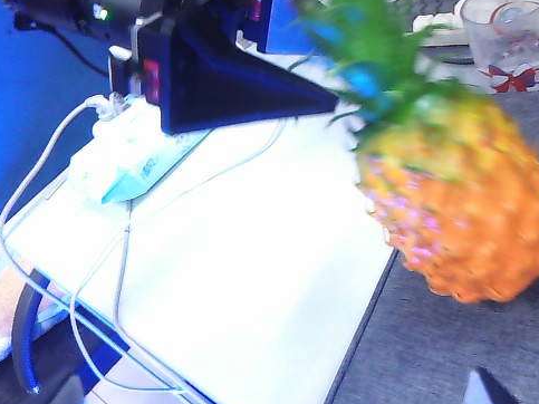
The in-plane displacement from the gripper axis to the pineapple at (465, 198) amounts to 0.077 m right and 0.059 m down.
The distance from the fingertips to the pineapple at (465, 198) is 0.179 m.
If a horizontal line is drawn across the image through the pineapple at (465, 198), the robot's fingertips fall below it.
